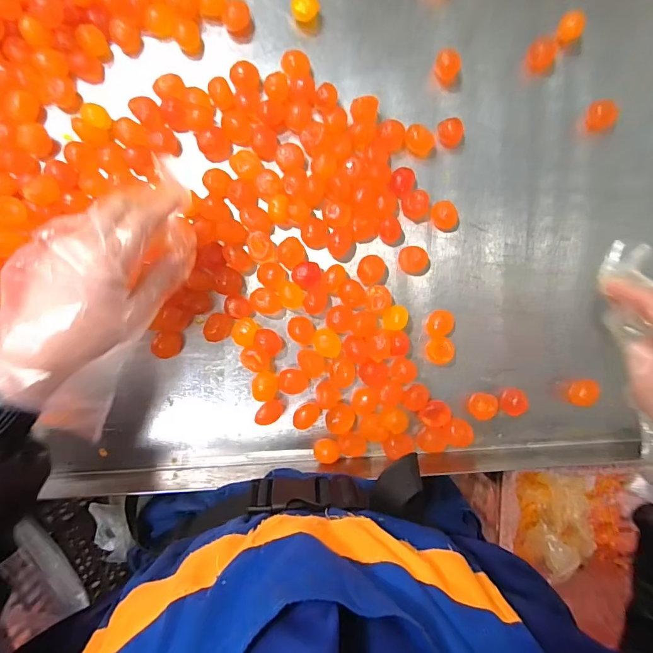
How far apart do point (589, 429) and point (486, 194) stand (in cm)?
24.0

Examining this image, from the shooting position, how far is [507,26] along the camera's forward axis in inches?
15.62

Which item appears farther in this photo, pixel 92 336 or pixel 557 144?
pixel 557 144

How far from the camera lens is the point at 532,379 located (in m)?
0.39

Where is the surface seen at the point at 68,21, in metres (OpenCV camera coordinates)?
(-0.219, -0.259, 0.349)

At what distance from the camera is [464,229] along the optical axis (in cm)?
38.8

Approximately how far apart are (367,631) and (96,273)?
0.24 m

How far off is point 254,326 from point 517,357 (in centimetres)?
24.9

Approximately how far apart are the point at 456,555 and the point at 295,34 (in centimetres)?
44.5

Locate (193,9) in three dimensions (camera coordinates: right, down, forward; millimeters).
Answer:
(-118, -281, 364)

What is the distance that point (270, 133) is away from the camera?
14.47 inches

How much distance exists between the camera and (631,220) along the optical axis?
39.8 centimetres

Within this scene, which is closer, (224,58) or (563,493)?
(224,58)

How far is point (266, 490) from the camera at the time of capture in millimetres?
302

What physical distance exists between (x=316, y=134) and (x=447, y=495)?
350 mm

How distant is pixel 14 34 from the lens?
0.35m

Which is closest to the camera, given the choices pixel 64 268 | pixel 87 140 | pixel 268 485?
pixel 64 268

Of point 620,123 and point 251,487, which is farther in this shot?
point 620,123

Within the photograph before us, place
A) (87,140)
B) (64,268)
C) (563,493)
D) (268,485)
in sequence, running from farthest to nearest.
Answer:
(563,493), (87,140), (268,485), (64,268)

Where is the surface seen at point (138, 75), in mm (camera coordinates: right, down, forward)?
(-170, -227, 372)

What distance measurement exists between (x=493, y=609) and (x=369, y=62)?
0.44 m

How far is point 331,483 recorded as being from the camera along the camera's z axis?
0.31 m

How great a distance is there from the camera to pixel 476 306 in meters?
0.39
